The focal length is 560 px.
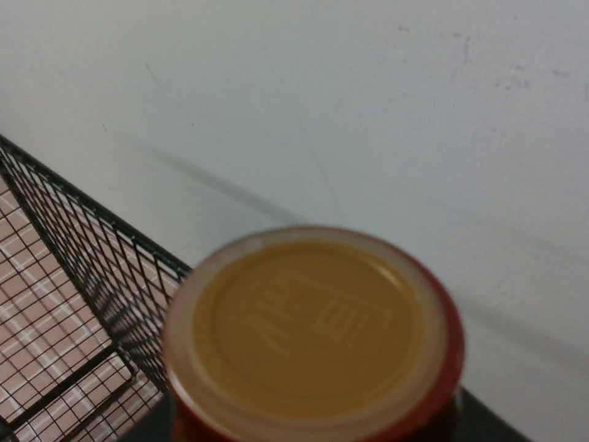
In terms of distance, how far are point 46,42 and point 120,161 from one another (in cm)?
9.6

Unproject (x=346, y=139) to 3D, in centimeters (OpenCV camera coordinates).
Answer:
(2.2, -3.4, 22.9)

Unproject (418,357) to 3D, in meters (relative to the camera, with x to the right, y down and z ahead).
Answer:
(0.016, 0.017, 0.071)

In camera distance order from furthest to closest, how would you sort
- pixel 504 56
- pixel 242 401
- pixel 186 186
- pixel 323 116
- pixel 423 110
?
1. pixel 186 186
2. pixel 323 116
3. pixel 423 110
4. pixel 504 56
5. pixel 242 401

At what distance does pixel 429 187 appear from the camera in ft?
0.699

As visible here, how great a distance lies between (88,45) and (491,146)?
0.885ft

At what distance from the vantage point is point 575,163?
0.167 meters

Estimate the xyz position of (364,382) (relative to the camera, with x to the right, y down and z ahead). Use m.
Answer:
(0.009, 0.020, 0.068)

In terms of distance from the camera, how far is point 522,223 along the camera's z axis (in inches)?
7.62

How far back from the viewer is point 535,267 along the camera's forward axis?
0.201 meters

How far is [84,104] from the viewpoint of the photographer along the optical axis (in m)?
0.412

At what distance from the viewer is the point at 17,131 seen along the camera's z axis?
0.589 metres

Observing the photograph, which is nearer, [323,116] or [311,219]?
[323,116]

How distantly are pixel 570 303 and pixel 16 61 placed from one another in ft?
1.481

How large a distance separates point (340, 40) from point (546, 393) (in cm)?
16.8

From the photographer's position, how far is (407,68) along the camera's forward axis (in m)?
0.189

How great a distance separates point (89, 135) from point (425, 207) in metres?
0.315

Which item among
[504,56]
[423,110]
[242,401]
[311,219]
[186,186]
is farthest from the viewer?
[186,186]

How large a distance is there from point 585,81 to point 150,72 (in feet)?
0.759

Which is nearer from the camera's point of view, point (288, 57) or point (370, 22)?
point (370, 22)

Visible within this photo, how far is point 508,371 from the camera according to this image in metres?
0.245

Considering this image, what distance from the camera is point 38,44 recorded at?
41.0 cm

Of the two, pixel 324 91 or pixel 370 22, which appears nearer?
pixel 370 22
